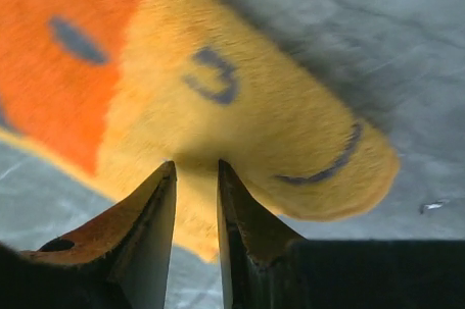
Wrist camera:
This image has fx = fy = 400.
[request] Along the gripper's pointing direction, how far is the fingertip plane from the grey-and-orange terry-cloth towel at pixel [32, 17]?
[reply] 0.020 meters
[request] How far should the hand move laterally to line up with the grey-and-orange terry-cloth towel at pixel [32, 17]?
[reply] left: 0.049 meters
